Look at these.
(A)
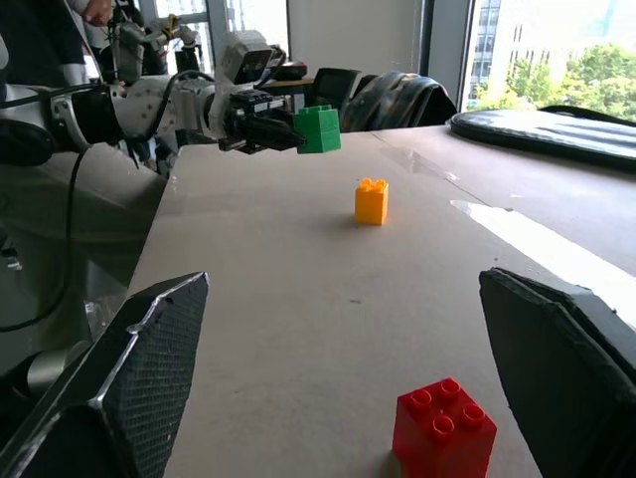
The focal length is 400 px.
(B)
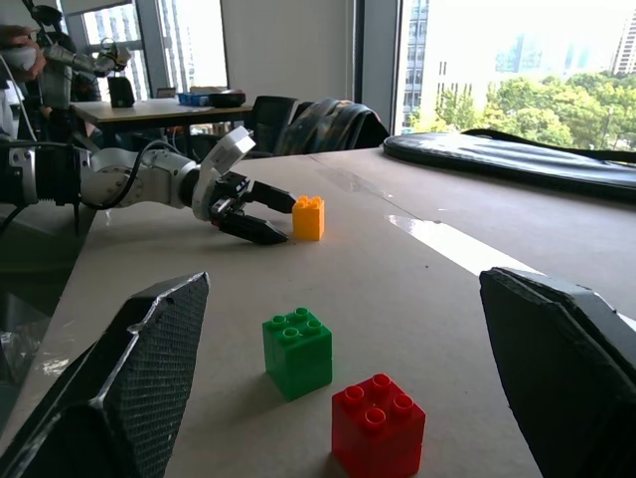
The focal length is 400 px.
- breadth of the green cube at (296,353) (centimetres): 4.1
